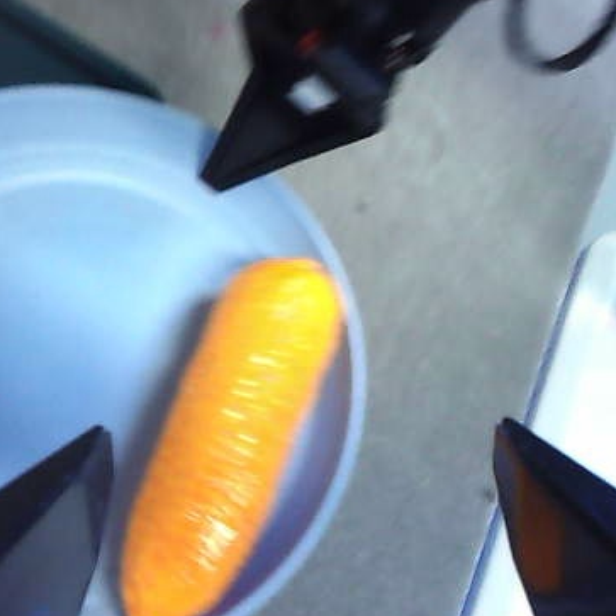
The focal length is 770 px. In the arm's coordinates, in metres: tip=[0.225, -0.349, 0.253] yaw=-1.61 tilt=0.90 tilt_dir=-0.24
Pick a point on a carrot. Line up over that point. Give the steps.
Carrot: at (262, 358)
Spot straight below the gripper: (195, 579)
Gap right in the picture ≈ 0.017 m
Gap up in the picture ≈ 0.074 m
Picture right, in the arm's axes = (cos(yaw), sin(yaw)) = (cos(-1.61), sin(-1.61)) = (-0.039, -0.999)
Picture up, in the arm's axes = (-sin(yaw), cos(yaw)) = (0.999, -0.039)
Move = gap right × picture right + gap up × picture up = 0.017 × (-0.039, -0.999) + 0.074 × (0.999, -0.039) = (0.073, -0.020) m
Goal = tip + move = (0.225, -0.349) + (0.073, -0.020) = (0.298, -0.369) m
Distance to move = √(0.073² + (-0.020)²) = 0.076 m
Lined up before moving (within 0.02 m)? 0.076 ≥ 0.02, so no
